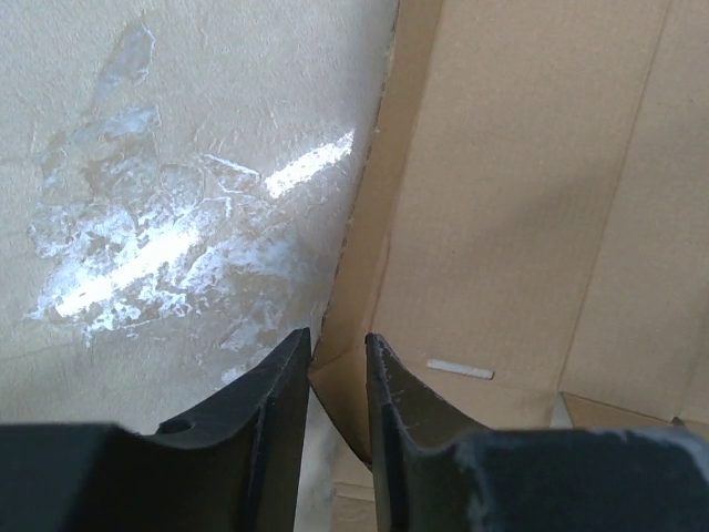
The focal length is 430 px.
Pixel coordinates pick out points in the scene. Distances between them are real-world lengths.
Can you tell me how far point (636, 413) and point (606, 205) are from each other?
9.2 cm

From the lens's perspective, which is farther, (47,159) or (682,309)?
(682,309)

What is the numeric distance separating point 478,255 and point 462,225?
0.01 metres

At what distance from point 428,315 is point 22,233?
0.516ft

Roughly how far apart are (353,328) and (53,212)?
12.1cm

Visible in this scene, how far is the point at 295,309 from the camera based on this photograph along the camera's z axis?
173 mm

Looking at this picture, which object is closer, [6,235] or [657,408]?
[6,235]

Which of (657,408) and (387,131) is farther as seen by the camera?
(657,408)

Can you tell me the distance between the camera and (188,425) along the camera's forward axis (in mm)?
72

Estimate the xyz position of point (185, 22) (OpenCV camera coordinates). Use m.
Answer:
(-0.064, -0.090, 0.155)

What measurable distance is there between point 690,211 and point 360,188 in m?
0.14

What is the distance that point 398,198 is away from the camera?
17.0 centimetres

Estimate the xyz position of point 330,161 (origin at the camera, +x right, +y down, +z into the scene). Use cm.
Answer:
(-1.2, -4.2, 16.7)

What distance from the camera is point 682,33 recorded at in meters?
0.17

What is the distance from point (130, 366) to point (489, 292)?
0.15 metres

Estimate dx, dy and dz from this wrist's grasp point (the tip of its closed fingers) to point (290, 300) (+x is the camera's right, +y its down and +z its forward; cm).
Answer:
(-2.0, -1.2, 2.4)

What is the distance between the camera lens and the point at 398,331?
177 millimetres

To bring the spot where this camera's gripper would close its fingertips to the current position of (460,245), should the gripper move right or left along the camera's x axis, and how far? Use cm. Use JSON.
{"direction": "right", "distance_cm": 4.8}

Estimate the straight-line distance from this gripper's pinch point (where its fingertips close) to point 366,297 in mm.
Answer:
30

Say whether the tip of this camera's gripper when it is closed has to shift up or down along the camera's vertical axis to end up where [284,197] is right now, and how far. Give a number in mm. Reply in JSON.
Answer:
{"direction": "up", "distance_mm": 52}

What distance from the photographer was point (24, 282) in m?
0.16

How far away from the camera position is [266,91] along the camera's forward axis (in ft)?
0.53

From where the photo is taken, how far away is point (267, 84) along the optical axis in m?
0.16

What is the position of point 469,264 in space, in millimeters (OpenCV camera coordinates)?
(44, -2, 176)

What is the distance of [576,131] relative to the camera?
17.3 cm
